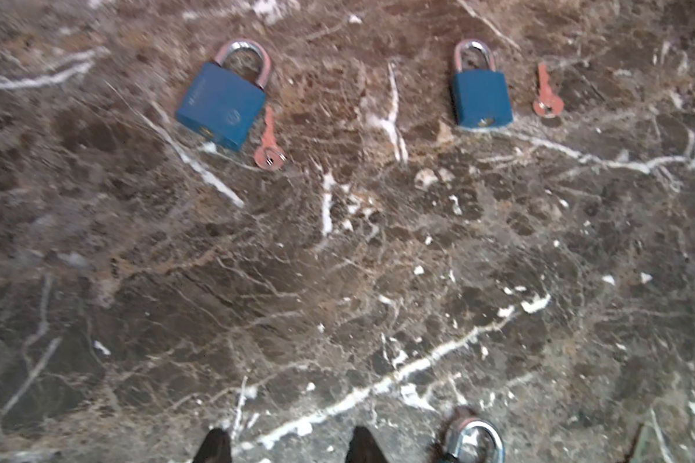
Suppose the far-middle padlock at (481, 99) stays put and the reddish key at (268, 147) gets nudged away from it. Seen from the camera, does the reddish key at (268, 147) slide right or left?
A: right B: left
B
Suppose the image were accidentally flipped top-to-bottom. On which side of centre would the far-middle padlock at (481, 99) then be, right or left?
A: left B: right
B
